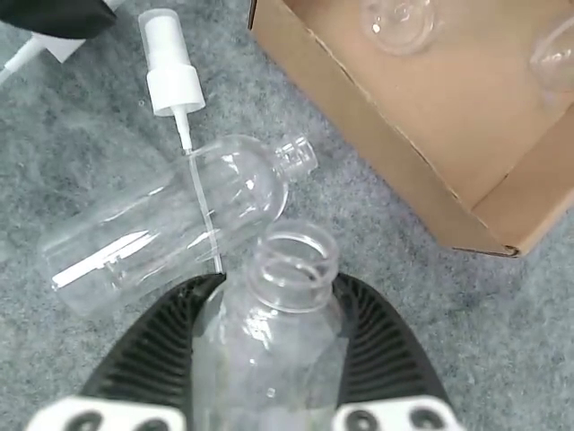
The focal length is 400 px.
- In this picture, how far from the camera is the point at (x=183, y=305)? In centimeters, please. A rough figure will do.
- Approximately 11 centimeters.
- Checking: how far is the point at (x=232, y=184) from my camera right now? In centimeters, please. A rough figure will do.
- 20 centimeters.
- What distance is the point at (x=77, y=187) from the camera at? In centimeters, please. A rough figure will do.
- Roughly 19 centimeters from the viewpoint.
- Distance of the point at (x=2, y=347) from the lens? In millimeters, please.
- Roughly 178 millimeters.
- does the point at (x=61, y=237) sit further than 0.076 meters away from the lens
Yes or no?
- Yes
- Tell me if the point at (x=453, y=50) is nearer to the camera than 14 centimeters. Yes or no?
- No
